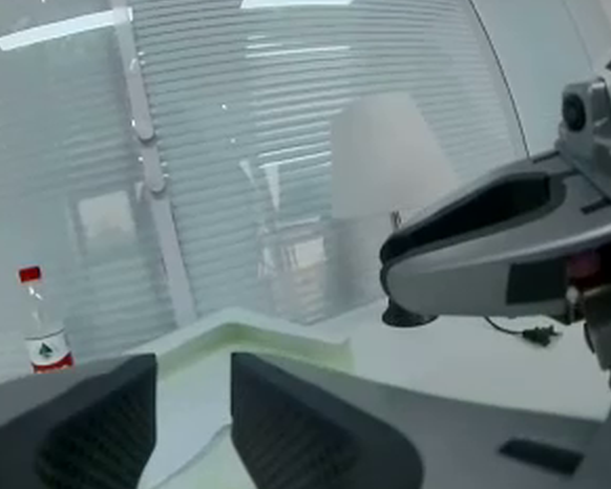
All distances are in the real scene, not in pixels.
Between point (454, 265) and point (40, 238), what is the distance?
0.588 metres

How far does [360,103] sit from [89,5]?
0.563m

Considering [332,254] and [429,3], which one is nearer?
[332,254]

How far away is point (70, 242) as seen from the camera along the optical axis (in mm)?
447

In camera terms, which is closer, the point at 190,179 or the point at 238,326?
the point at 238,326

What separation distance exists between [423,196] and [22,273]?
563 millimetres

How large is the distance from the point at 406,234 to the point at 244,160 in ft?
1.594

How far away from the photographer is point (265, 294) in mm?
614

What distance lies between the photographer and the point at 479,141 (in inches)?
34.26

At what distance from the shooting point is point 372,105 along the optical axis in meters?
0.454

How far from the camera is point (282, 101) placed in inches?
24.25

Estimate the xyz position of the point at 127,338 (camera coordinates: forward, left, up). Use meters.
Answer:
(0.499, 0.306, -0.181)

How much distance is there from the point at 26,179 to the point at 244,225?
420mm

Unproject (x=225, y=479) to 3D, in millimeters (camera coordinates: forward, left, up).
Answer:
(249, 56, -212)

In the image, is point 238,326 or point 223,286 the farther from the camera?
point 223,286

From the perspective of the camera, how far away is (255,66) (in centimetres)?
58.7

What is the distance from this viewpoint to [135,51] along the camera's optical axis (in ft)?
1.533

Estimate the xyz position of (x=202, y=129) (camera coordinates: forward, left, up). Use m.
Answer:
(0.547, 0.185, 0.219)

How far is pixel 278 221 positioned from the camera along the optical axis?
0.620 meters

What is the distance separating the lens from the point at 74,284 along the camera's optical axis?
454 millimetres

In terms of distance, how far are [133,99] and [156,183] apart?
168mm
